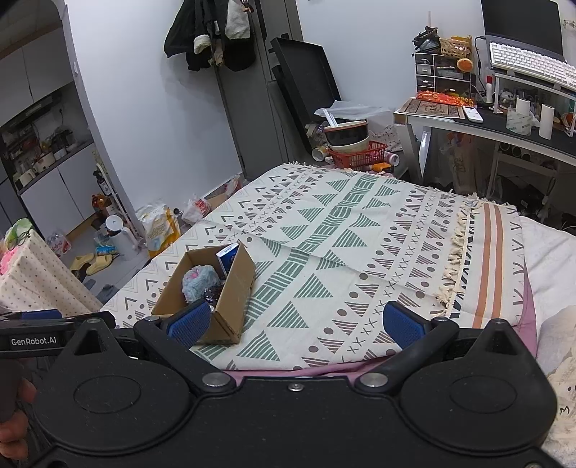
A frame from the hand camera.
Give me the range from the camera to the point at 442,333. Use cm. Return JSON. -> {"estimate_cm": 7.5}
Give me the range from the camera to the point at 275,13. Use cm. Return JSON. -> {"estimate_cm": 106.3}
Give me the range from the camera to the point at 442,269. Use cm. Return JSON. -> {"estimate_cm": 49.8}
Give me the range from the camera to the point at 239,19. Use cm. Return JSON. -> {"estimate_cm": 104.3}
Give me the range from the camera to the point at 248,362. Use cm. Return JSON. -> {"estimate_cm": 41.4}
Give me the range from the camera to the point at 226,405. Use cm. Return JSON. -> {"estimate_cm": 4.8}
